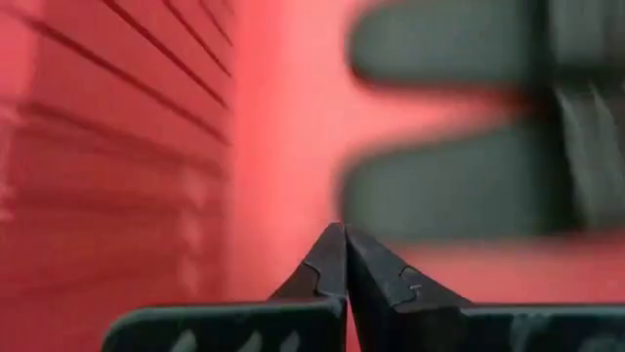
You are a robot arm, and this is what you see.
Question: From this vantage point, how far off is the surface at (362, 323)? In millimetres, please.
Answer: 81 millimetres

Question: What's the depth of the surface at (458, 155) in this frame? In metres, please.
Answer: 0.251 metres

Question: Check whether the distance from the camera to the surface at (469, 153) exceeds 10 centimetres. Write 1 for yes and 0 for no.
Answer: 1

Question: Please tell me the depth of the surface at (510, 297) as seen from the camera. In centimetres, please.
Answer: 23.1 centimetres

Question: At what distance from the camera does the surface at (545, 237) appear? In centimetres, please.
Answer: 23.4 centimetres

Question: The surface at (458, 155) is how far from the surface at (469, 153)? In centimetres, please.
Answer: 0.9 centimetres

